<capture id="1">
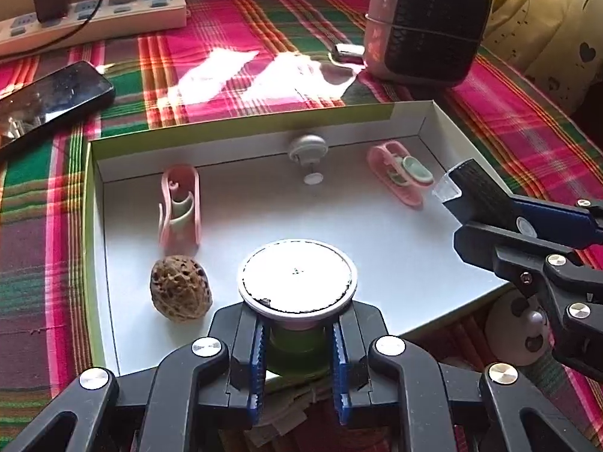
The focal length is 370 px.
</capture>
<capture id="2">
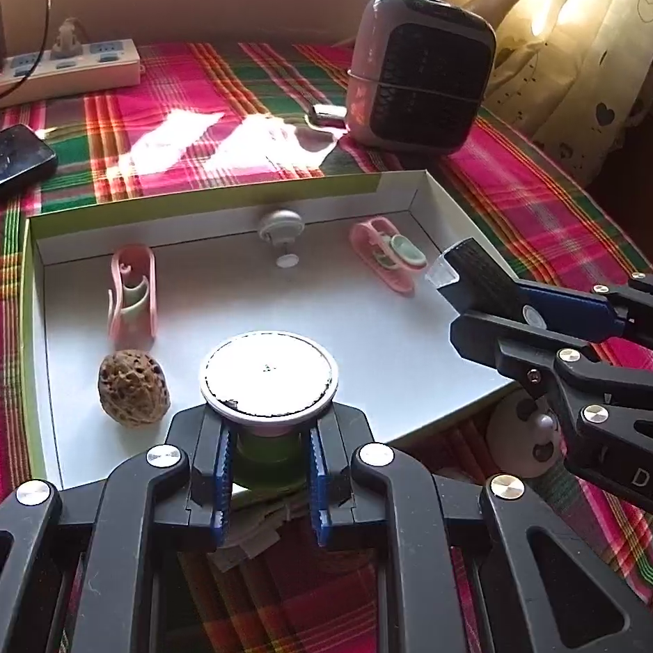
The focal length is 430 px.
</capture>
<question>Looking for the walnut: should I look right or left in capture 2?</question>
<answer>left</answer>
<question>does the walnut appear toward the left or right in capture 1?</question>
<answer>left</answer>
